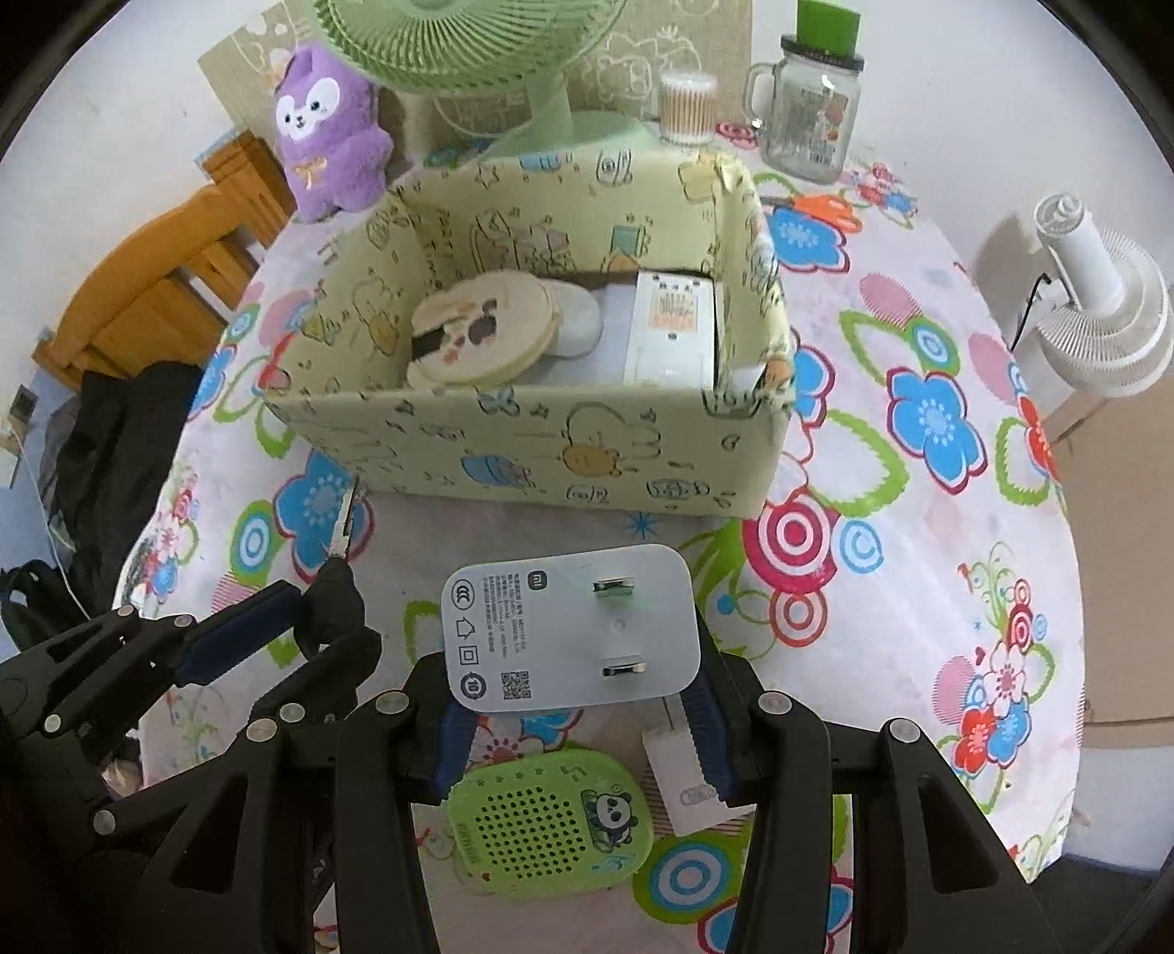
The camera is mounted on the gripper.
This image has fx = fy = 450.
Prompt: Suppose we store range-from-camera for the white wall charger and the green panda speaker. Which gets the minimum of the two ranges, the green panda speaker or the white wall charger?
Response: the white wall charger

Prompt: Turn the image a quarter turn anticlockwise: which of the white wall charger or the white packet near <672, 331> is then nearer the right-hand edge?
Response: the white wall charger

